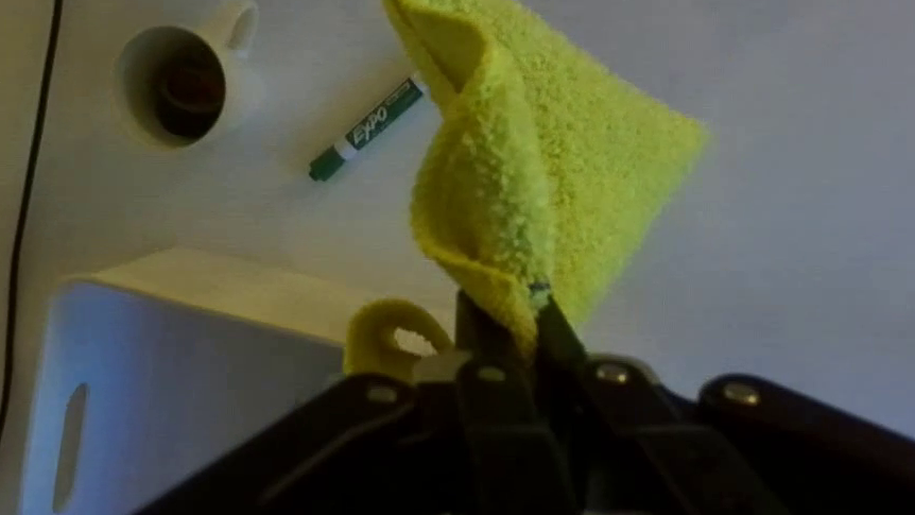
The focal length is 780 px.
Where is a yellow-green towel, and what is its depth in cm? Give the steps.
Position in the image: (558, 157)
Opposite edges: (418, 240), (558, 33)
Span in pixels = √((558 - 418)² + (240 - 33)²) = 250 px
Actual span ≈ 5.1 cm
Distance from the camera = focal length · actual span / span in pixels = 780 · 5.1 / 250 = 15.9 cm
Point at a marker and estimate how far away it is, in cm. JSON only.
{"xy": [365, 129], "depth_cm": 57.0}
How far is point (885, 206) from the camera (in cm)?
52.9
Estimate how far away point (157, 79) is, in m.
0.530
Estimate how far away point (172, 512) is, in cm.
9.5
